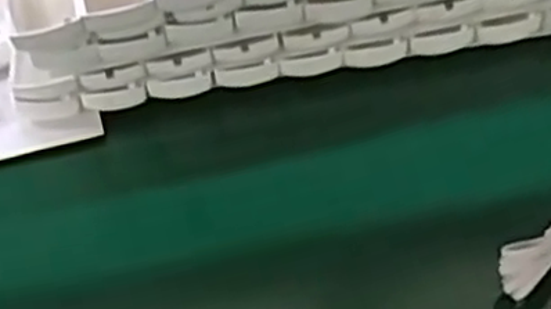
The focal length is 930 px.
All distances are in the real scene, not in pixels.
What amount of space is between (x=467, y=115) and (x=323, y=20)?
0.355 feet

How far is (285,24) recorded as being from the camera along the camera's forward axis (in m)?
0.532

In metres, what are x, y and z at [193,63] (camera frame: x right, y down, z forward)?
(-0.048, -0.053, 0.543)

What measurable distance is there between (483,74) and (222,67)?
0.160 metres

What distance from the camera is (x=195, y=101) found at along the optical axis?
57.0 centimetres

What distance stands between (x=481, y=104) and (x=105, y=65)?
0.225 meters

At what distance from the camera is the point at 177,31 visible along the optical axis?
20.76 inches

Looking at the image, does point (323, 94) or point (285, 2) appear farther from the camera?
point (323, 94)

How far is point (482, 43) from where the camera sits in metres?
0.576

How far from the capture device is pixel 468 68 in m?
0.576

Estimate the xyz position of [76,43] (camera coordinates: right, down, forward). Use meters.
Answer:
(-0.109, -0.061, 0.507)

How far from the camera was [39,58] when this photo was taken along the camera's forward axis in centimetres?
52.5

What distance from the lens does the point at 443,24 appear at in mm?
567

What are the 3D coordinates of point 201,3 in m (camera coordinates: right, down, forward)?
(-0.040, -0.081, 0.496)

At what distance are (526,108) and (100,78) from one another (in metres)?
0.252

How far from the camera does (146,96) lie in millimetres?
553

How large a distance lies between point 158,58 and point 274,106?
0.270 feet

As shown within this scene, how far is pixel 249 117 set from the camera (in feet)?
1.875

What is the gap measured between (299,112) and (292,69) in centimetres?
2.8
